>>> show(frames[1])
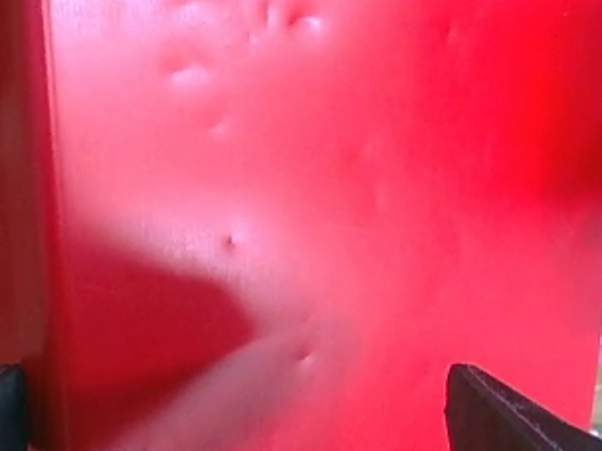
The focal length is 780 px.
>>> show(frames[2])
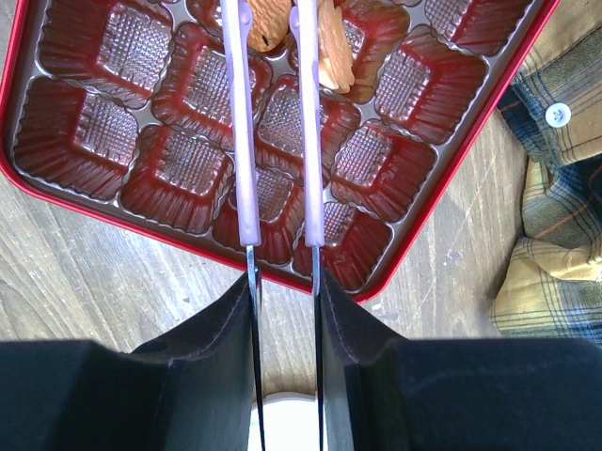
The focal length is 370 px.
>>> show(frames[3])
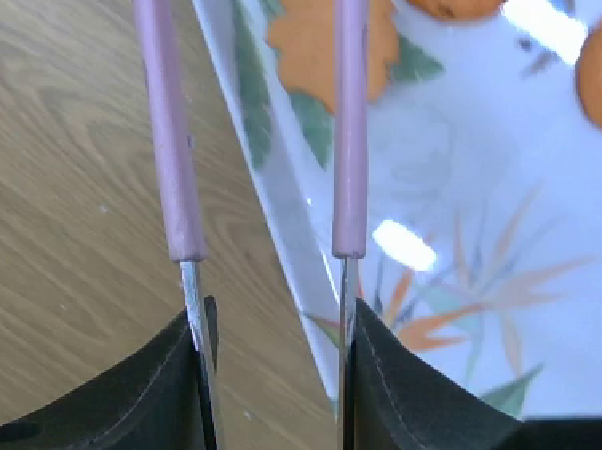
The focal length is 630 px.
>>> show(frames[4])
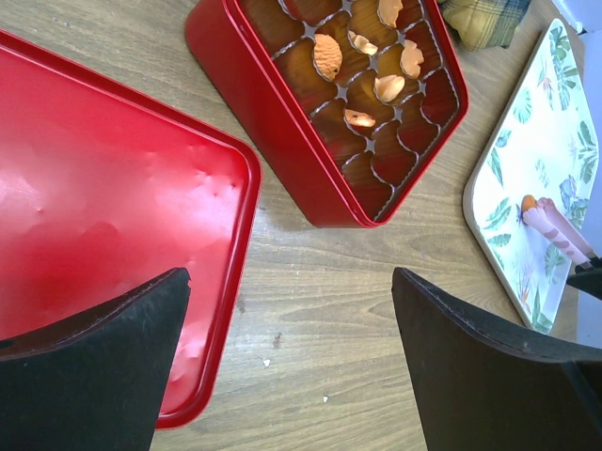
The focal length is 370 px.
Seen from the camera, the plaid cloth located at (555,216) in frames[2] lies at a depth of 9.3 inches.
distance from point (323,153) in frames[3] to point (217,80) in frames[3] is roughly 1.8 inches
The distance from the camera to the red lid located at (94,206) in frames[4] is 8.0 inches.
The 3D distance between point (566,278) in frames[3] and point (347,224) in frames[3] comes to 5.8 inches.
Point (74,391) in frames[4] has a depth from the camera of 3.1 inches.
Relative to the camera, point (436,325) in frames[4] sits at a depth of 3.9 inches.
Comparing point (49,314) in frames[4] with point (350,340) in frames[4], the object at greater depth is point (350,340) in frames[4].
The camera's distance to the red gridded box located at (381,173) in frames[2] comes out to 8.6 inches.
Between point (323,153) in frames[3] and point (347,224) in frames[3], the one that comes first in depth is point (347,224) in frames[3].
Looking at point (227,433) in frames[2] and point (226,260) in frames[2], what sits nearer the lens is point (227,433) in frames[2].
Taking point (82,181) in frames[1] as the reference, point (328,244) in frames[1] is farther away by 1.2 inches.
